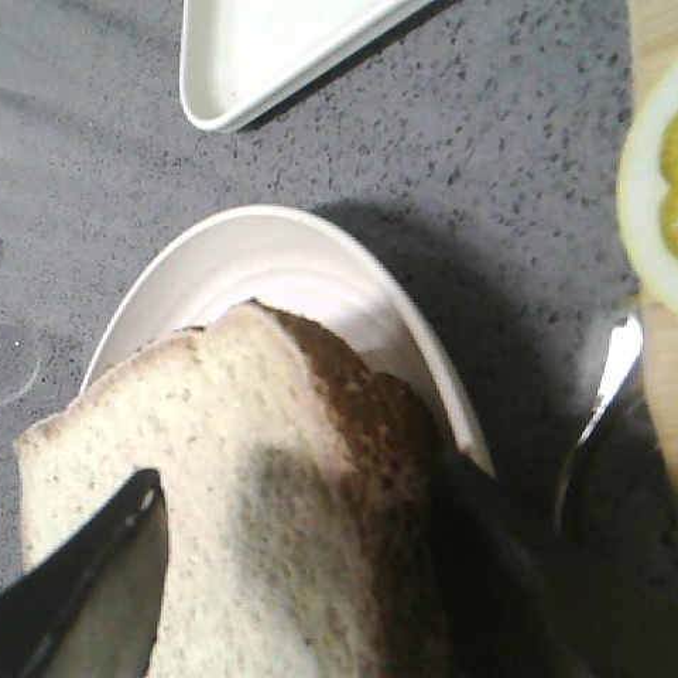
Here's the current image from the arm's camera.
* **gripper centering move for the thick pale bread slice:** left by 3 millimetres / up by 7 millimetres
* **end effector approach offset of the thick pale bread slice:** 8 millimetres
